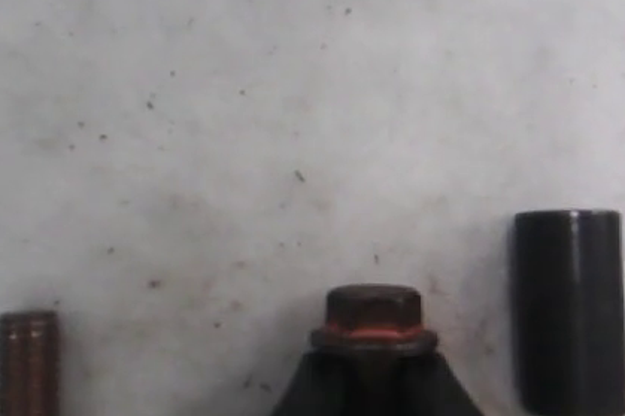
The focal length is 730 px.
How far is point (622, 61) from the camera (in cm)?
13.8
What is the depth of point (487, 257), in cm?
13.0
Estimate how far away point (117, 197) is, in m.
0.117
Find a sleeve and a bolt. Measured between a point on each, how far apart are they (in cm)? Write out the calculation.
Sleeve: at (570, 312), depth: about 11.8 cm
Bolt: at (373, 315), depth: about 11.0 cm
Difference across the image: about 3.2 cm
Depth difference = 11.8 - 11.0 = 0.8 cm
Straight-line distance = sqrt(difference across the image^2 + depth difference^2) = sqrt(3.2^2 + 0.8^2) = 3.3 cm
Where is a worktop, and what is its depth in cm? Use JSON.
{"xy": [345, 58], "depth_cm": 12.7}
